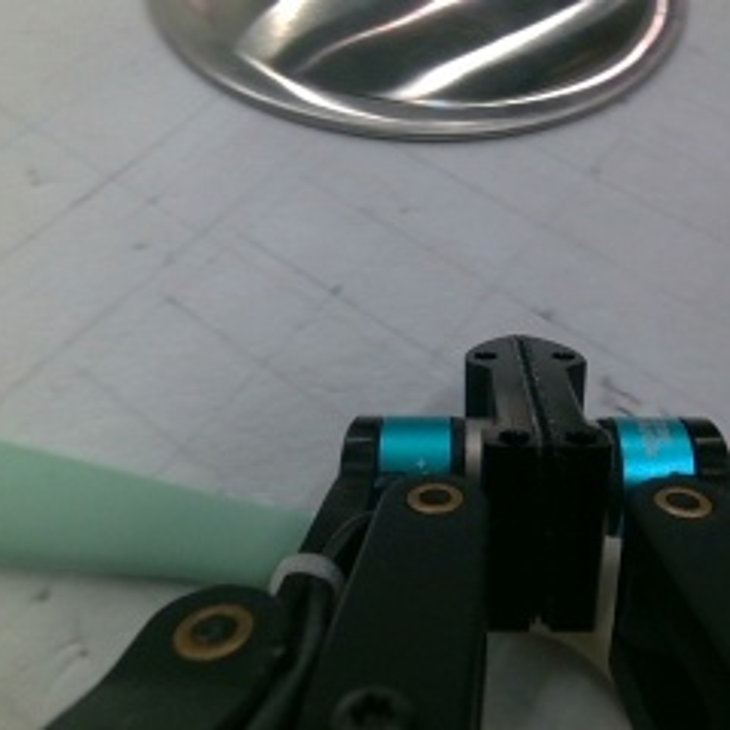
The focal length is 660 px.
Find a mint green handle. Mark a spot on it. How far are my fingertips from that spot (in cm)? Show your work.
Where the fingertips would meet: pixel (512, 408), depth ≈ 11.4 cm
Mint green handle: pixel (7, 506), depth ≈ 9.8 cm
Ahead = object depth − fingertip depth = 9.8 − 11.4 = -1.6 cm
Right of the fingertips ≈ -7.7 cm
Down from the fingertips ≈ 1.4 cm
Total distance = √(ahead² + right² + down²) = √((-1.6)² + (-7.7)² + 1.4²) = 8.0 cm
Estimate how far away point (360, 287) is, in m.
0.127
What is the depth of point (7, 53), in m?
0.157
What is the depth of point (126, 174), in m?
0.139
